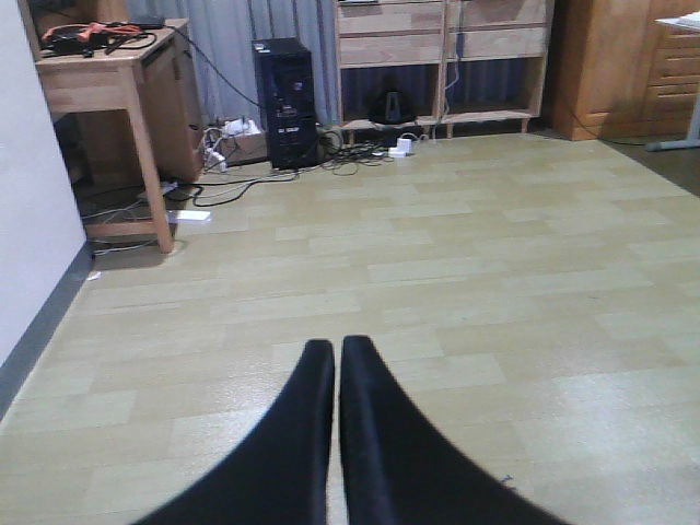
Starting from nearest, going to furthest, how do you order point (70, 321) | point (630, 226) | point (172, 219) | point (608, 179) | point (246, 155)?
point (70, 321) < point (630, 226) < point (172, 219) < point (608, 179) < point (246, 155)

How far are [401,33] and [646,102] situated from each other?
1423 mm

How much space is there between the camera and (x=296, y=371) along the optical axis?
0.097 metres

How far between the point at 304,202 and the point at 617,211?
1.329m

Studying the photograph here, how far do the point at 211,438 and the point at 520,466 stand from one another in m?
0.694

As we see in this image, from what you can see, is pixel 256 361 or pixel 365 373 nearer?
pixel 365 373

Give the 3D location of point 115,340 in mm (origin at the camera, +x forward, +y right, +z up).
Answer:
(1617, -660, -303)

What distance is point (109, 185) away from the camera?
2713mm

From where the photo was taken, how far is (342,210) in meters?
2.377

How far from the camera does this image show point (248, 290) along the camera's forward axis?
5.985ft

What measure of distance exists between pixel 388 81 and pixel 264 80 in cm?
97.9

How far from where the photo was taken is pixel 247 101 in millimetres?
3367

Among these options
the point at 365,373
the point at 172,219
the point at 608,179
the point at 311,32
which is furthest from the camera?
the point at 311,32

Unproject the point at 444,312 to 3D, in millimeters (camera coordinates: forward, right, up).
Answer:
(1673, 331, -227)

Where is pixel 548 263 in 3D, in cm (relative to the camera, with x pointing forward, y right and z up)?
(191.5, 74.3, -8.5)

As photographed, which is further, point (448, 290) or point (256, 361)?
point (448, 290)

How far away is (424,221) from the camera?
2.245m

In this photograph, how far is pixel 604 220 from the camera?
219.3cm

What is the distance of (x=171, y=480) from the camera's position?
3.861 feet

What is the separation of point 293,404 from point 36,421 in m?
1.512

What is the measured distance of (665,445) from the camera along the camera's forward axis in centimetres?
120.4

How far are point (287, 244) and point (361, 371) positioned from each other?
2021mm

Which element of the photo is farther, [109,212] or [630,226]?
[109,212]
